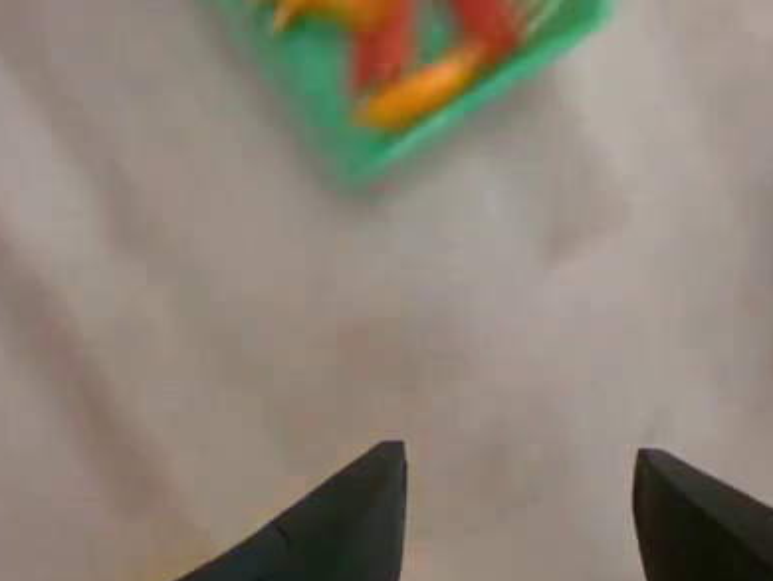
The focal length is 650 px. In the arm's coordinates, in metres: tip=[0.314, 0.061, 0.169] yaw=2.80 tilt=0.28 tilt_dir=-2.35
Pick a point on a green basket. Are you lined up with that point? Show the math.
Green basket: pixel (302, 56)
Where the gripper would land: (445, 359)
Error right in the picture ≈ -0.058 m
Error up in the picture ≈ 0.125 m
Picture right, in the arm's axes = (cos(yaw), sin(yaw)) = (cos(2.80), sin(2.80)) = (-0.942, 0.335)
Picture up, in the arm's axes = (-sin(yaw), cos(yaw)) = (-0.335, -0.942)
Move = error right · picture right + error up · picture up = -0.058 · (-0.942, 0.335) + 0.125 · (-0.335, -0.942) = (0.013, -0.137) m
Target = tip + move = (0.314, 0.061) + (0.013, -0.137) = (0.327, -0.076) m
Distance to move = √(0.013² + (-0.137)²) = 0.138 m
Lined up (within 0.02 m)? 0.138 ≥ 0.02, so no
